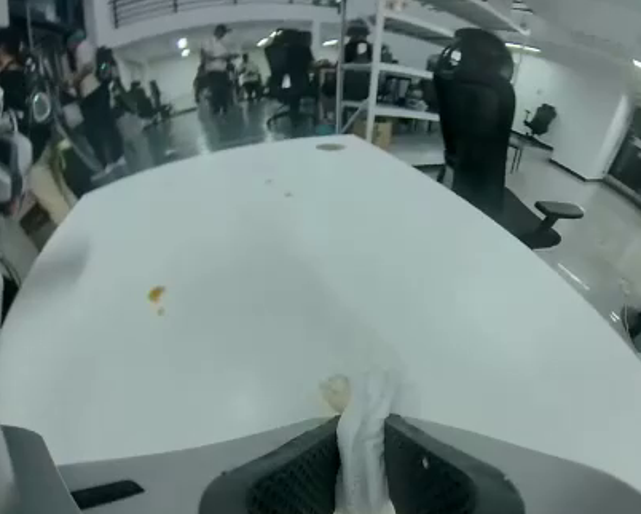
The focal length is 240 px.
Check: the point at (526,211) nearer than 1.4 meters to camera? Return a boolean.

True

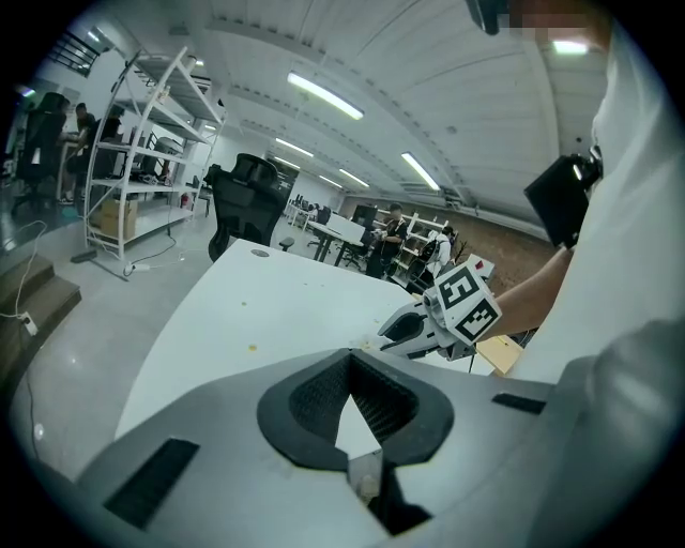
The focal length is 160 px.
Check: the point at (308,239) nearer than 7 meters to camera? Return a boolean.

True

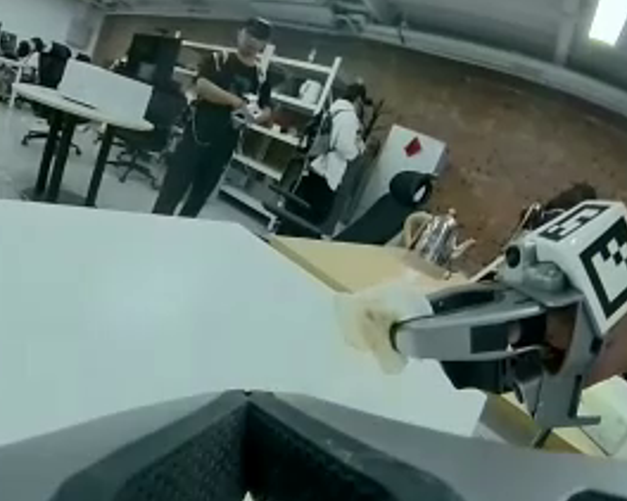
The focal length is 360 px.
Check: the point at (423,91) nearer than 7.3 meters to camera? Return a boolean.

True

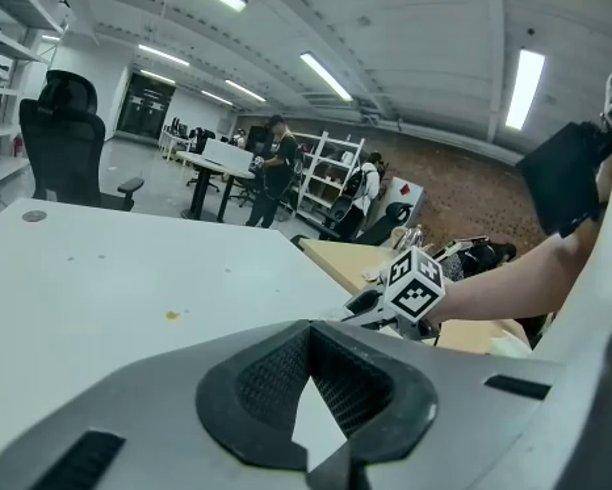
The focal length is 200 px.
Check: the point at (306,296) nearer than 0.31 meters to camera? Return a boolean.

False

